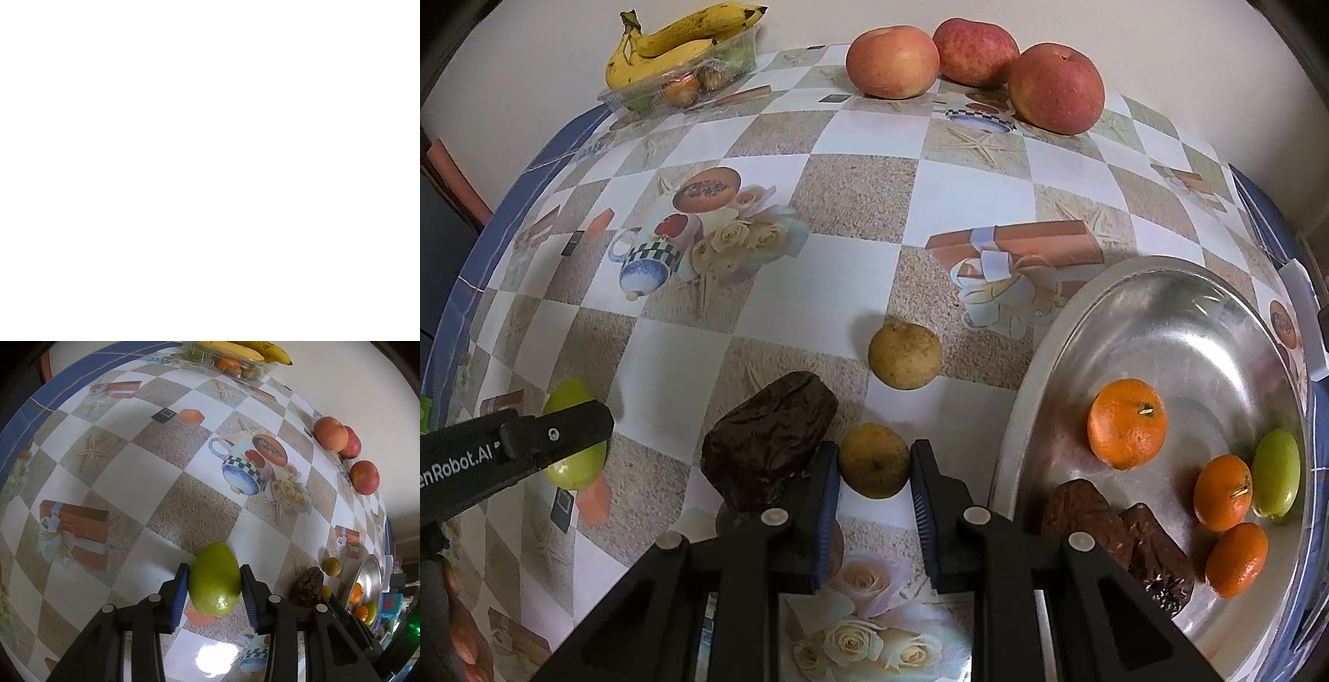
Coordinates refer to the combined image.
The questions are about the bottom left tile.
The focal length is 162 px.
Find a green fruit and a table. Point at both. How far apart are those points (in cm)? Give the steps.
Green fruit: pixel (214, 581), depth ≈ 9.8 cm
Table: pixel (163, 487), depth ≈ 13.3 cm
Offset across the image ≈ 8.1 cm
Depth offset = 13.3 - 9.8 = 3.5 cm
Total distance = √(offset across the image² + depth offset²) = √(8.1² + 3.5²) = 8.8 cm
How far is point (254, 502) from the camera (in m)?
0.155
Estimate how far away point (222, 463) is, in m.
0.153
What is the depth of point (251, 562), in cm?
14.3
